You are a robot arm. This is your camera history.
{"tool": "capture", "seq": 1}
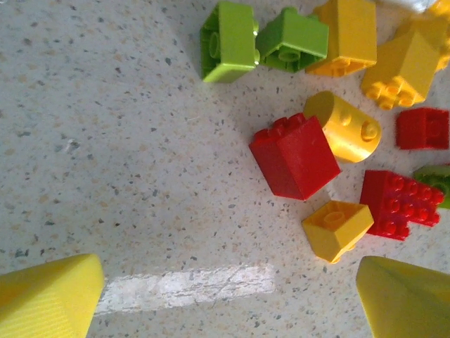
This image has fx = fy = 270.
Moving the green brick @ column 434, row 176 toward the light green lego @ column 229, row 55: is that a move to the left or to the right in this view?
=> left
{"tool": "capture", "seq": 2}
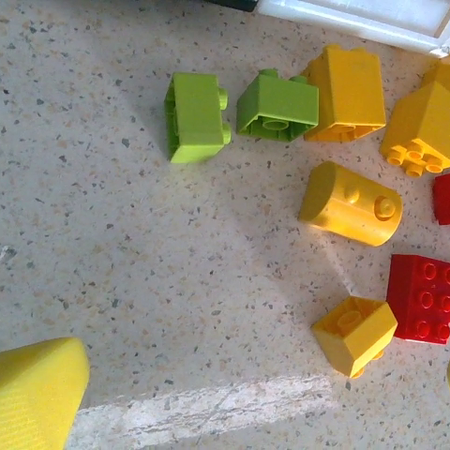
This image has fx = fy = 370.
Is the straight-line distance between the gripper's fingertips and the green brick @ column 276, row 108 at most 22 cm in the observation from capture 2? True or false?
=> true
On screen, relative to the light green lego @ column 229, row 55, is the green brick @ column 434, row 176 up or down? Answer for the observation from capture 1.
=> down
